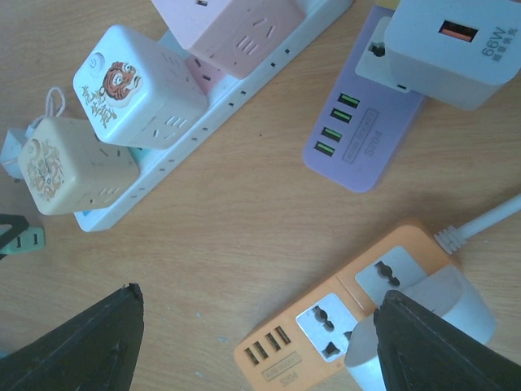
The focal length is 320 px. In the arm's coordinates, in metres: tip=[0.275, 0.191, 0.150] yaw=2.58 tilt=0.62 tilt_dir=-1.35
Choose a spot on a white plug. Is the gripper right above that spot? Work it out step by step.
White plug: pixel (445, 293)
Where the gripper would land: (352, 238)
Gap right in the picture ≈ 0.052 m
Gap up in the picture ≈ -0.009 m
Picture right, in the arm's axes = (cos(yaw), sin(yaw)) = (cos(2.58), sin(2.58)) = (-0.846, 0.533)
Picture up, in the arm's axes = (-sin(yaw), cos(yaw)) = (-0.533, -0.846)
Move = gap right · picture right + gap up · picture up = 0.052 · (-0.846, 0.533) + (-0.009) · (-0.533, -0.846) = (-0.039, 0.035) m
Goal = tip + move = (0.275, 0.191) + (-0.039, 0.035) = (0.236, 0.226) m
Length of the move = √((-0.039)² + 0.035²) = 0.052 m
Lined up (within 0.02 m)? 0.052 ≥ 0.02, so no
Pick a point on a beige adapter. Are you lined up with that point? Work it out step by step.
Beige adapter: pixel (75, 173)
Where the gripper would land: (352, 238)
Gap right in the picture ≈ -0.164 m
Gap up in the picture ≈ 0.045 m
Picture right, in the arm's axes = (cos(yaw), sin(yaw)) = (cos(2.58), sin(2.58)) = (-0.846, 0.533)
Picture up, in the arm's axes = (-sin(yaw), cos(yaw)) = (-0.533, -0.846)
Move = gap right · picture right + gap up · picture up = -0.164 · (-0.846, 0.533) + 0.045 · (-0.533, -0.846) = (0.115, -0.125) m
Goal = tip + move = (0.275, 0.191) + (0.115, -0.125) = (0.390, 0.066) m
Length of the move = √(0.115² + (-0.125)²) = 0.170 m
Lined up (within 0.02 m)? 0.170 ≥ 0.02, so no
